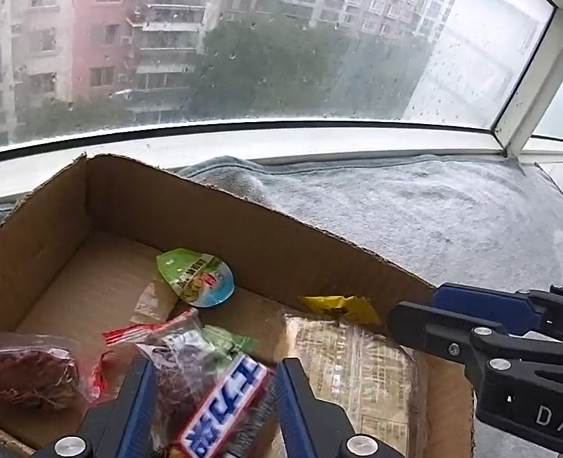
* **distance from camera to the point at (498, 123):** 26.1 inches.
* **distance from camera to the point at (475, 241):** 16.5 inches.
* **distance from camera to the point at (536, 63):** 22.4 inches.
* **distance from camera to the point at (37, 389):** 5.7 inches.
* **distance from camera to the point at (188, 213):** 9.7 inches.
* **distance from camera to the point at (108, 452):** 2.6 inches.
